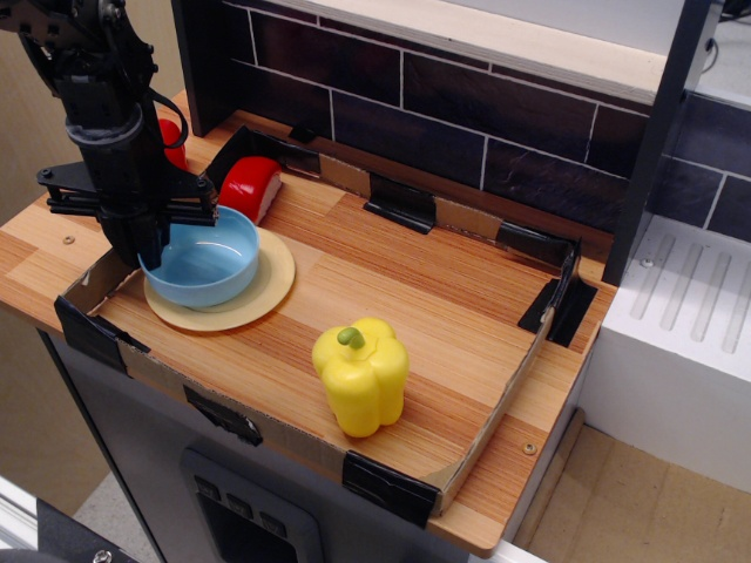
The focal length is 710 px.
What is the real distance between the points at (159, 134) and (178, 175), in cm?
2.8
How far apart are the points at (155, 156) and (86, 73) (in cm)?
7.7
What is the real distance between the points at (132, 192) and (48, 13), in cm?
13.2
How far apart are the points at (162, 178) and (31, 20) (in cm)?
13.3
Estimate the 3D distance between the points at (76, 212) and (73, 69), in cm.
10.9
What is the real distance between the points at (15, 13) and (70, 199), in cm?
16.0
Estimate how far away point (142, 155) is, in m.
0.40
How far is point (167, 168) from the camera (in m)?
0.42
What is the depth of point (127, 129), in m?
0.37
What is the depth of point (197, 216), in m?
0.42
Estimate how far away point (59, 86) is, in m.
0.35
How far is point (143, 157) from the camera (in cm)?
39.7
